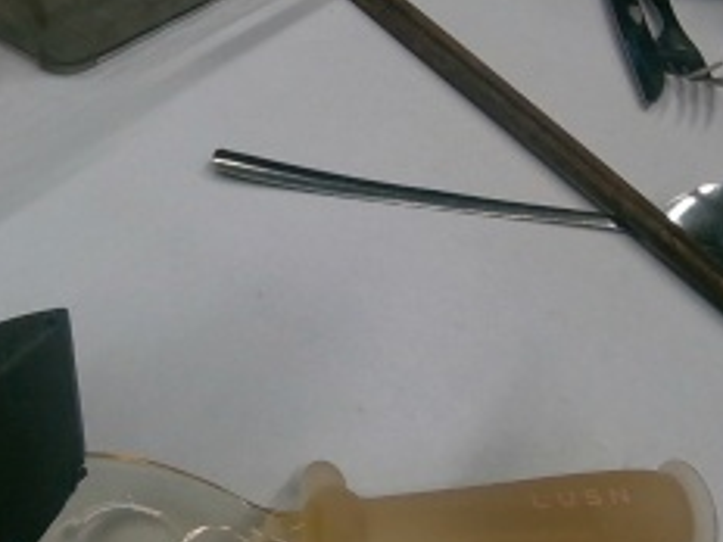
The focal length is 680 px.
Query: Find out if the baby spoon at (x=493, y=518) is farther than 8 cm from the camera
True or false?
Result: True
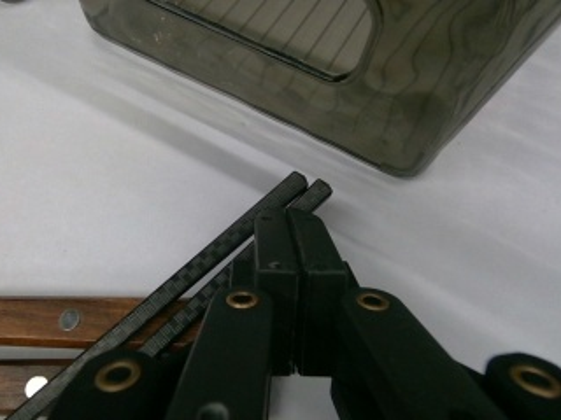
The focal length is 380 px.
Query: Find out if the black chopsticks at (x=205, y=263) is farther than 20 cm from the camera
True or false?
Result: False
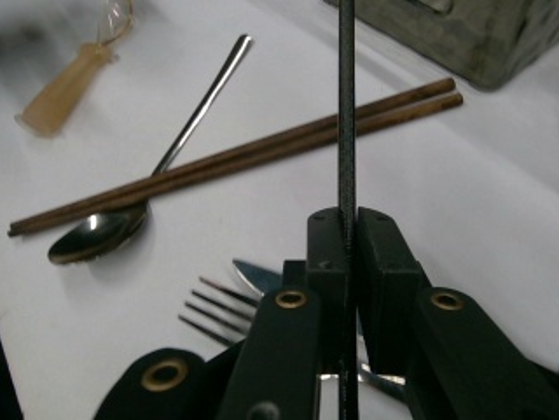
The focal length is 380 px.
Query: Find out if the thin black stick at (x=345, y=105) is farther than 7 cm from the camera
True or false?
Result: True
